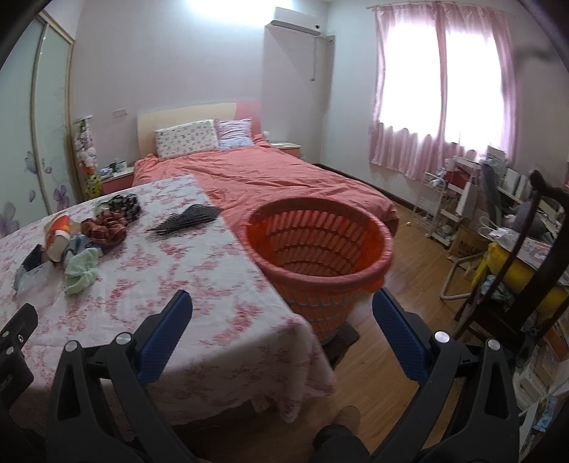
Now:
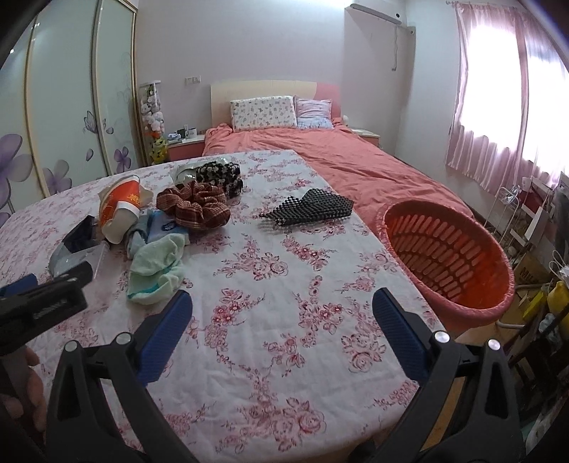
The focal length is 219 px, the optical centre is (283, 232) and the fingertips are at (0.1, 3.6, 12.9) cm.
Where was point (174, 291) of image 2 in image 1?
[90, 284]
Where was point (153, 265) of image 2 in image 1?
[78, 269]
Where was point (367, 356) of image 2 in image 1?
[198, 311]
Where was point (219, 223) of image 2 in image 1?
[119, 238]
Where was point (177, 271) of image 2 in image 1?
[91, 271]
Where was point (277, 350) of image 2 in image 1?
[142, 309]
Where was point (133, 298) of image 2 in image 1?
[67, 291]
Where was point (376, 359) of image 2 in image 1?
[205, 313]
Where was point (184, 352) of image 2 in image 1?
[93, 316]
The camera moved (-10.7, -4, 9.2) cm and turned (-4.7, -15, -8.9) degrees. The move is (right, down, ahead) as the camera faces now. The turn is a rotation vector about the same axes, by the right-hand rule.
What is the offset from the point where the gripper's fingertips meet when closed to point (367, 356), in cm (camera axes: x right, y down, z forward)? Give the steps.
Same point in image 1: (198, 311)
Lens distortion: too large to triangulate
Estimated depth ≈ 13.9 cm
Right of the camera ≈ 6.4 cm
Down from the camera ≈ 9.5 cm
Offset = (right, down, depth) - fingertips = (6.4, 9.5, 13.9) - (0.1, 3.6, 12.9) = (6.3, 5.9, 1.0) cm
Between the fingers? no
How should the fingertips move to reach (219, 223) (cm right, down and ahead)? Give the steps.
Same point in image 1: (119, 238)
Lens distortion: too large to triangulate
Estimated depth ≈ 24.3 cm
Right of the camera ≈ -7.3 cm
Down from the camera ≈ -1.0 cm
Offset = (right, down, depth) - fingertips = (-7.3, -1.0, 24.3) - (0.1, 3.6, 12.9) = (-7.4, -4.6, 11.4) cm
Between the fingers? no
